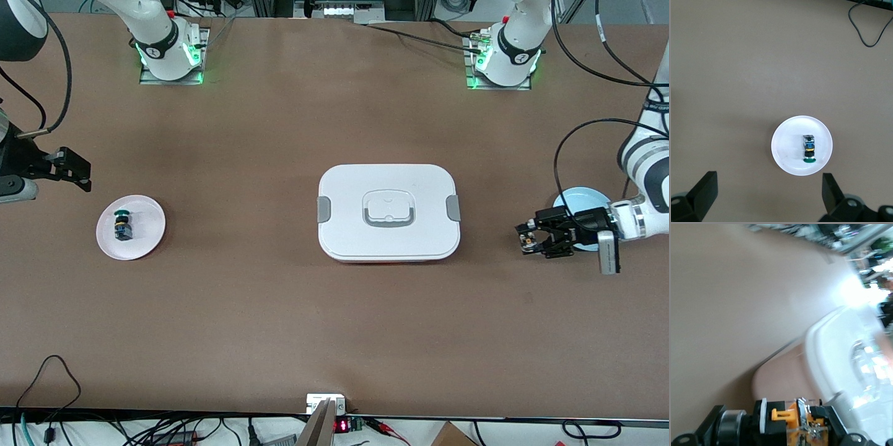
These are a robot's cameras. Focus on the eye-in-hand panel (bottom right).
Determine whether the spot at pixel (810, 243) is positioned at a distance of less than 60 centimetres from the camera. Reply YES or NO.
NO
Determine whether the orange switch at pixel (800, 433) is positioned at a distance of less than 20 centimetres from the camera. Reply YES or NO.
YES
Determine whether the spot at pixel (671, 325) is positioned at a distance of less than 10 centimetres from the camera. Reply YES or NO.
NO
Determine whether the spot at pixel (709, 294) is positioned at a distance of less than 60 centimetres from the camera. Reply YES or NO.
YES
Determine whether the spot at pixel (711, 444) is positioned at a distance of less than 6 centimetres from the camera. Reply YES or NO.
NO
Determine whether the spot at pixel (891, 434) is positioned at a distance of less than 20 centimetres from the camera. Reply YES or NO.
NO
